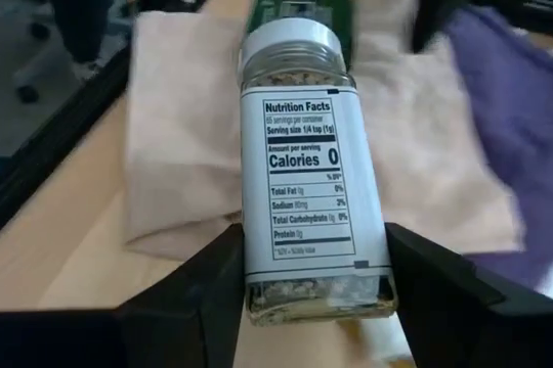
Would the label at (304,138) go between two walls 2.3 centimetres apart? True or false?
false
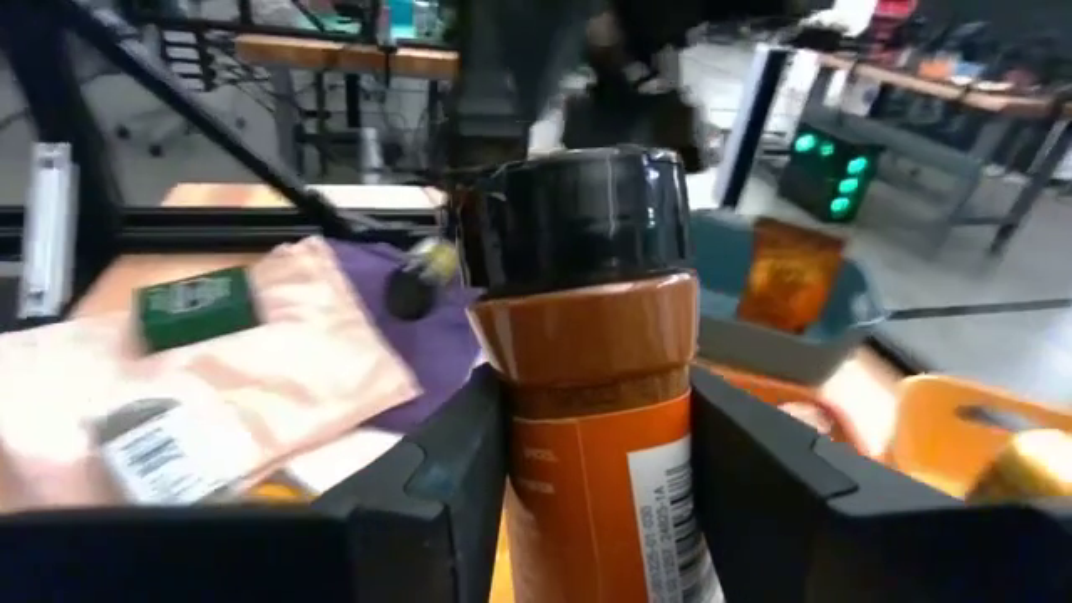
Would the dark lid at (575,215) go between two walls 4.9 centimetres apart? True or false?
true
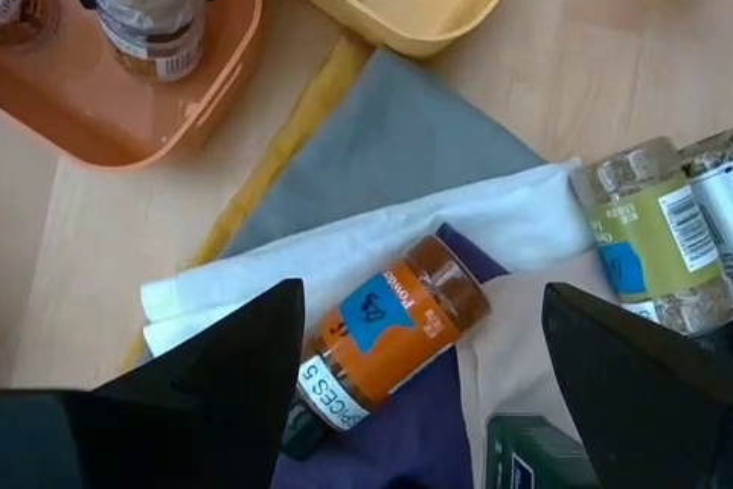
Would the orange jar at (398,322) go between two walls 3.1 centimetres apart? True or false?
false
